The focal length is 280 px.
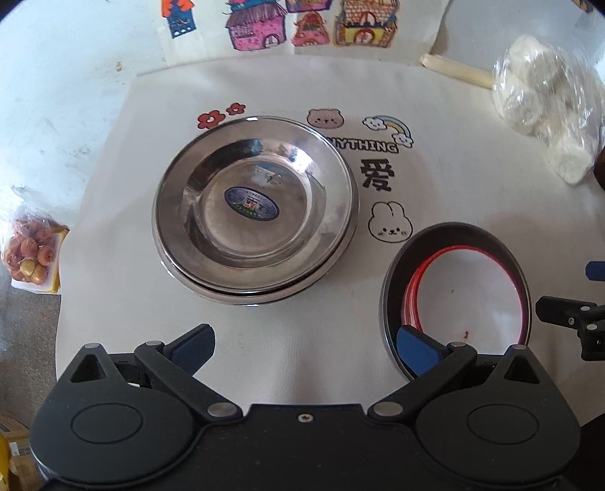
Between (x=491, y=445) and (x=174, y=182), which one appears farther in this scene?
(x=174, y=182)

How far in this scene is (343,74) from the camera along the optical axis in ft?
0.996

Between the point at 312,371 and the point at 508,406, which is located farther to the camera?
the point at 312,371

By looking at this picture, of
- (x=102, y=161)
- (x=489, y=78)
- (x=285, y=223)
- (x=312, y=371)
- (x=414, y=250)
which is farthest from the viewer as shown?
(x=489, y=78)

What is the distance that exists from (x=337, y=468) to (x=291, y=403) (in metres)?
0.167

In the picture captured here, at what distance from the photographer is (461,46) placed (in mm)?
277

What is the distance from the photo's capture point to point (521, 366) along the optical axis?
0.068 metres

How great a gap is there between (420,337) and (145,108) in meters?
0.387

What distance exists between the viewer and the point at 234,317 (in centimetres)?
21.2

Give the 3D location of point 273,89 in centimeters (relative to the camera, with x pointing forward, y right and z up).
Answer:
(29.2, -3.9, 20.5)

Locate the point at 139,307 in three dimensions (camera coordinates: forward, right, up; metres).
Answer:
(0.211, -0.143, -0.040)

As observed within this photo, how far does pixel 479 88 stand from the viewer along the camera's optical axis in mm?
311

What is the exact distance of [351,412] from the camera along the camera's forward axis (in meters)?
0.058

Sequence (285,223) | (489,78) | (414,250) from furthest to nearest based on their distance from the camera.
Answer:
1. (489,78)
2. (285,223)
3. (414,250)

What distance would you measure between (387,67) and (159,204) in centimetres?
33.9

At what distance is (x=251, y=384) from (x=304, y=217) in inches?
5.49

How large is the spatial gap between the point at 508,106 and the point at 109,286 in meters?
0.514

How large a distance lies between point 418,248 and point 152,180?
0.253 metres

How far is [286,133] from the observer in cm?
23.4

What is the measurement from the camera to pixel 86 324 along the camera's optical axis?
0.665 feet

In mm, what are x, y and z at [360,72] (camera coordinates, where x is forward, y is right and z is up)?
(306, 72, 247)

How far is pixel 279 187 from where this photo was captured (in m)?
0.238

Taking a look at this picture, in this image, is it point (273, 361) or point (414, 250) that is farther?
point (273, 361)
